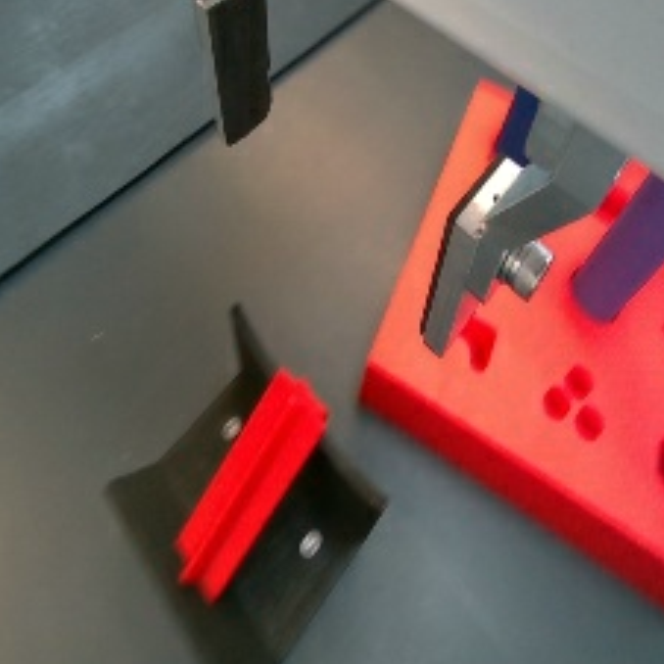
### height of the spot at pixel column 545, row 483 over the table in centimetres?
4.4 centimeters

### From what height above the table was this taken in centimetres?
30.9 centimeters

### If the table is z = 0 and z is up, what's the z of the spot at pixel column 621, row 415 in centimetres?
4.9 centimeters

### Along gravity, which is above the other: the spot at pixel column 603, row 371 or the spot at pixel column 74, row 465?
the spot at pixel column 603, row 371

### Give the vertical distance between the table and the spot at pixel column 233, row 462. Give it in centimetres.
5.5 centimeters

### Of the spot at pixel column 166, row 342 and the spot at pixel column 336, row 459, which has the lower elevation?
the spot at pixel column 166, row 342

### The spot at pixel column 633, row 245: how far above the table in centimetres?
10.4 centimeters

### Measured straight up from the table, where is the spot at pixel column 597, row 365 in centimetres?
4.9 centimeters

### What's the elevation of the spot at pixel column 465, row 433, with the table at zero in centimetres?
4.2 centimeters

